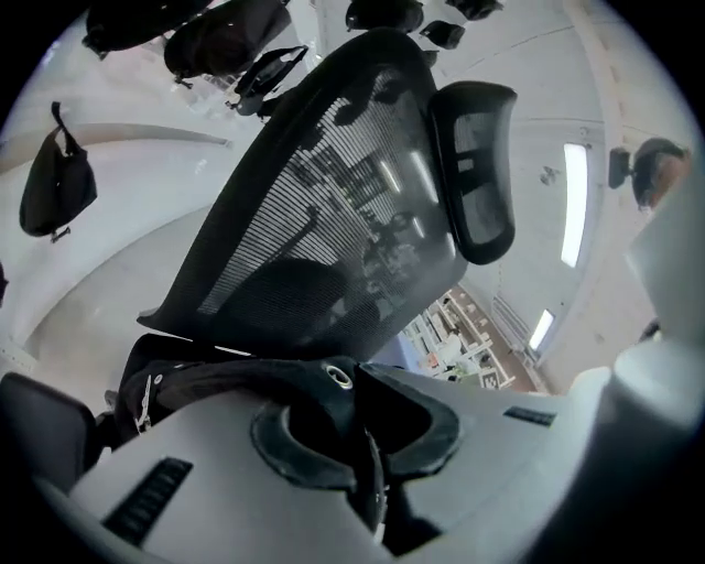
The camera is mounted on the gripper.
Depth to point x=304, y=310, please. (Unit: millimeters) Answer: Point x=304, y=310 sits about 226 millimeters away.
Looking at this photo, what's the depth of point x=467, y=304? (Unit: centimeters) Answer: Roughly 418.3 centimeters.
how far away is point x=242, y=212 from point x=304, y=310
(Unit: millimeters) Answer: Estimated: 146 millimeters.
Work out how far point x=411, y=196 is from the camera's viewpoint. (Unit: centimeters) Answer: Point x=411, y=196 sits about 21.8 centimeters away.
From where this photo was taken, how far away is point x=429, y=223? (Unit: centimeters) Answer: I'd estimate 26.5 centimeters.
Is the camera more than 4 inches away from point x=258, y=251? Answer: yep
